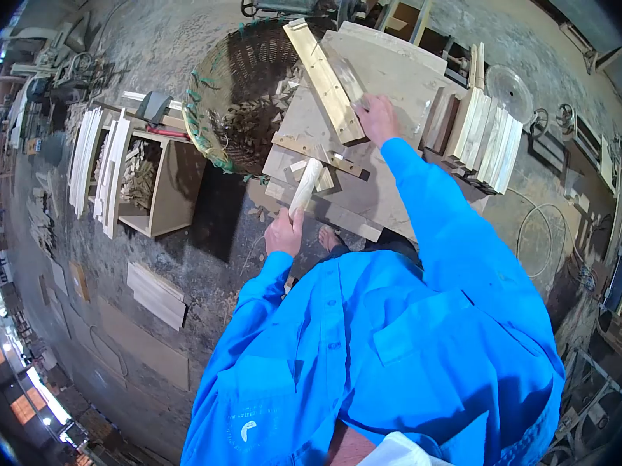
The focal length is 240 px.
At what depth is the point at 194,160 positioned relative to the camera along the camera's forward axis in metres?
1.325

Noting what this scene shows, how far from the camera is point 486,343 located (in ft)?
0.529

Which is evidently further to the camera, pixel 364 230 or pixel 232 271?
pixel 232 271

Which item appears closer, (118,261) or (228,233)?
(228,233)

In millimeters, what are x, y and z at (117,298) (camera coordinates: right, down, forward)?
(-2094, 711, 1898)

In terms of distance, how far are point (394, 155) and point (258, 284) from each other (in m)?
0.395

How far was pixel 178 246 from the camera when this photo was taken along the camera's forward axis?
1652mm

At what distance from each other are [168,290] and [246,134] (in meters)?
1.450

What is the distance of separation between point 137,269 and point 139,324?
0.680 meters

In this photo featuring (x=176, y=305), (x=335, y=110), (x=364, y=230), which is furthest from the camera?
(x=176, y=305)

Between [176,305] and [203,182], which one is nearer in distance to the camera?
[203,182]

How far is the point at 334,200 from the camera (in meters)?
0.622

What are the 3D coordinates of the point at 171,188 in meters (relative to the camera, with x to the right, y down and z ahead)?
(-0.894, -0.285, 1.331)

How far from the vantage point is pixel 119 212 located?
4.056ft

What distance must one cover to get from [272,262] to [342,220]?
0.219 meters

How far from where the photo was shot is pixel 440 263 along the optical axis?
314 millimetres

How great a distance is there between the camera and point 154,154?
131.0cm

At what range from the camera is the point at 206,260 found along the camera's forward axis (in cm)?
163.3

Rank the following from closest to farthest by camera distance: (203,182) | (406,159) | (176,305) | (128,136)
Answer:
(406,159) < (128,136) < (203,182) < (176,305)

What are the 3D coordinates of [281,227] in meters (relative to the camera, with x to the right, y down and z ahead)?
(-0.072, -0.013, 0.582)

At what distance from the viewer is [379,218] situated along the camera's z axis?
1.996 feet

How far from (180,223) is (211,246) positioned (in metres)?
0.280

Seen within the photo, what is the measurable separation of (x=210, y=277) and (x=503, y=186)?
178.4cm
